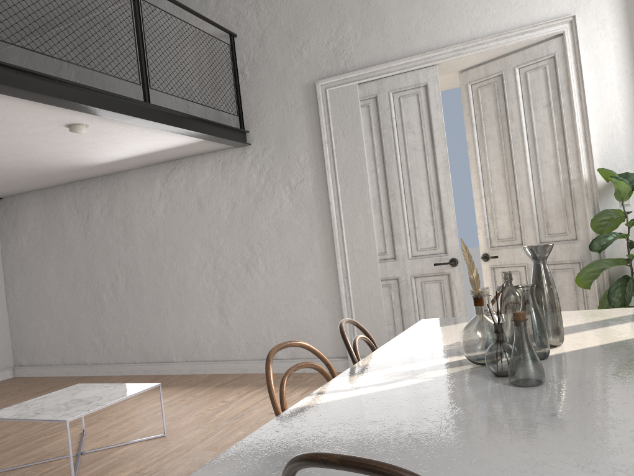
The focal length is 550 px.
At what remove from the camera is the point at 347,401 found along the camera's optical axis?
1647 mm

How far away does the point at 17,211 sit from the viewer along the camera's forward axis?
24.5 feet

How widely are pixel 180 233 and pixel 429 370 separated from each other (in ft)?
16.0

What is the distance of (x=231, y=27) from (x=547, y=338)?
16.9ft

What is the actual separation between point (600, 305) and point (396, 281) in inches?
69.4

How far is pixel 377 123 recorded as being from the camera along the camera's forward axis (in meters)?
5.37

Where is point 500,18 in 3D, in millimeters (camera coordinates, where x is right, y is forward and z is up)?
(1609, 4836, 1916)

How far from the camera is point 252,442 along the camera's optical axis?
4.52 ft

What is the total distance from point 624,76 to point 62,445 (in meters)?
5.28

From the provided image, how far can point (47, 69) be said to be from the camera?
7.15 meters

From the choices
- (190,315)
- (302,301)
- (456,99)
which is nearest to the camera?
(302,301)

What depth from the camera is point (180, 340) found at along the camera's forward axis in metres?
6.39

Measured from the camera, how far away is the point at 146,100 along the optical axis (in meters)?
4.52

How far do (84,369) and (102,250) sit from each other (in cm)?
155

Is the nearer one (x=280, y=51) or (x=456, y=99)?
(x=280, y=51)

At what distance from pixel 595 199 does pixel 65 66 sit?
631 centimetres

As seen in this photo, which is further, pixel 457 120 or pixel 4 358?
pixel 457 120

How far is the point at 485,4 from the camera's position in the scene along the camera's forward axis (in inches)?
192

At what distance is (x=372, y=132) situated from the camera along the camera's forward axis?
538 centimetres

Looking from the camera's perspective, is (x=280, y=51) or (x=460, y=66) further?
(x=280, y=51)

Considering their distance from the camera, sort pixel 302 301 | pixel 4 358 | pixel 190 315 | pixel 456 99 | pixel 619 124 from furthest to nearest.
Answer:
pixel 456 99
pixel 4 358
pixel 190 315
pixel 302 301
pixel 619 124

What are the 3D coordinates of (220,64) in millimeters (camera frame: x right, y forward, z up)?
(-1055, 6051, 1901)

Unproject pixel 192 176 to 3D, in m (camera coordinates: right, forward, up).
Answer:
(-1.41, 6.25, 0.70)
